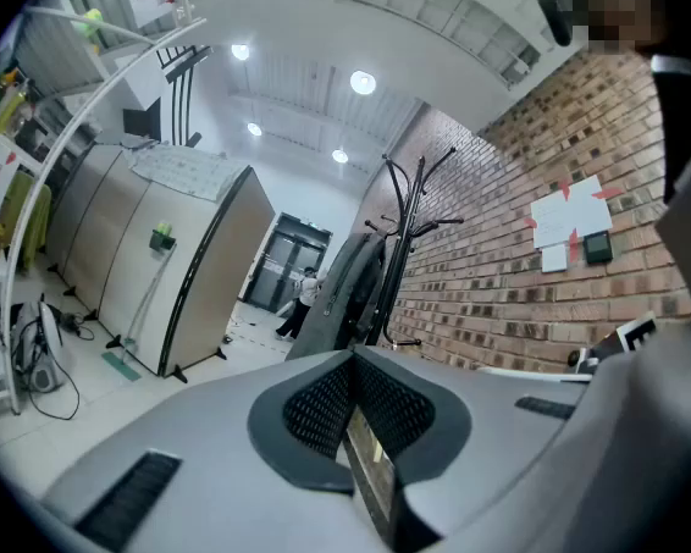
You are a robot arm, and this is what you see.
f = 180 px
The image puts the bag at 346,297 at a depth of 0.40 metres.
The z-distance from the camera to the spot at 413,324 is 1.09 metres.
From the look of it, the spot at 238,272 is 1.71 metres from the camera.
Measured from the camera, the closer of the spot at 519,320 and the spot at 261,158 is the spot at 519,320.
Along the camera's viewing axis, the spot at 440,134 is 1.54 metres out.
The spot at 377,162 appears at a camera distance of 4.73 metres.
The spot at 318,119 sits 3.88 metres from the camera.
